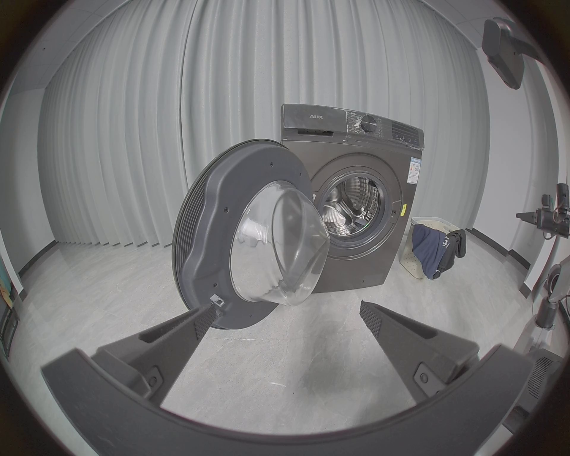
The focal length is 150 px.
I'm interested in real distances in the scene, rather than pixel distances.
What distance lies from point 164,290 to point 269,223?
94.2cm

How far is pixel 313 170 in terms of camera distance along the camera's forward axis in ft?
1.67

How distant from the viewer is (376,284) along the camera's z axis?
0.78m

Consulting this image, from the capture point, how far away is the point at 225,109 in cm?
81.1

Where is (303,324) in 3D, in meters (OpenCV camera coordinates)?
(0.086, 0.438, 0.624)

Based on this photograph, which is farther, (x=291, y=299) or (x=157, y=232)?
(x=157, y=232)

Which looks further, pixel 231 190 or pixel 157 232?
pixel 157 232

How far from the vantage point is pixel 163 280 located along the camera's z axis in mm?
813

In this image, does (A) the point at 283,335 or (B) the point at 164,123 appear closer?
(A) the point at 283,335

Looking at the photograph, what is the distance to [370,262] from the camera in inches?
27.50

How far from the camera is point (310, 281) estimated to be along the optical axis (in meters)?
0.29

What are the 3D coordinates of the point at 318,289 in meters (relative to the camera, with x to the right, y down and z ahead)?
(0.178, 0.325, 0.761)

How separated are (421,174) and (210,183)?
5.466 feet

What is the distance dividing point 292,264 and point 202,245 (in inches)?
5.85

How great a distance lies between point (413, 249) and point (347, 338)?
0.68 metres

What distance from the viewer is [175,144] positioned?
32.99 inches

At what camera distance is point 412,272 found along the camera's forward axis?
0.84 m
